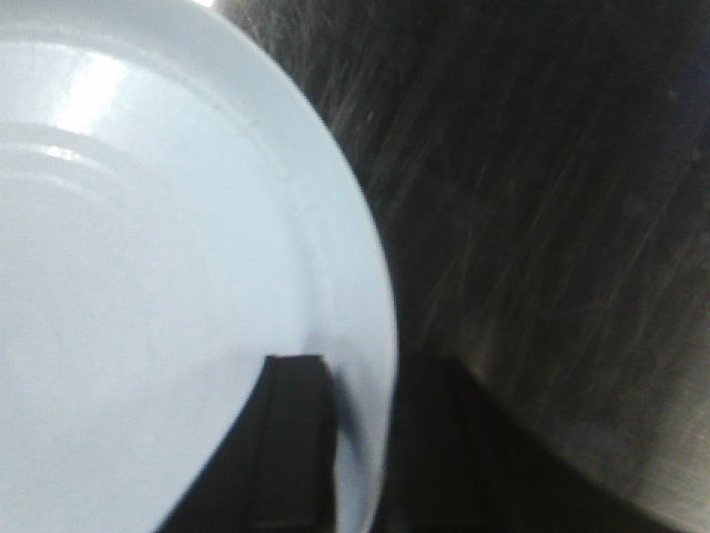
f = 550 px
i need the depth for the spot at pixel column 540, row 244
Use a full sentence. The spot at pixel column 540, row 244 lies at roughly 14.4 cm from the camera.
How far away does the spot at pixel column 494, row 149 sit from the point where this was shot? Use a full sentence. Looking through the camera, the spot at pixel column 494, row 149 is about 14.9 cm away.
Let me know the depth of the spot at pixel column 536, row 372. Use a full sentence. Along the camera's viewing axis, the spot at pixel column 536, row 372 is 13.9 cm out.
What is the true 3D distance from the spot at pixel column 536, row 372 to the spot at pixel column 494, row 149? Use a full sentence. A straight line from the spot at pixel column 536, row 372 to the spot at pixel column 494, row 149 would be 5.9 cm long.
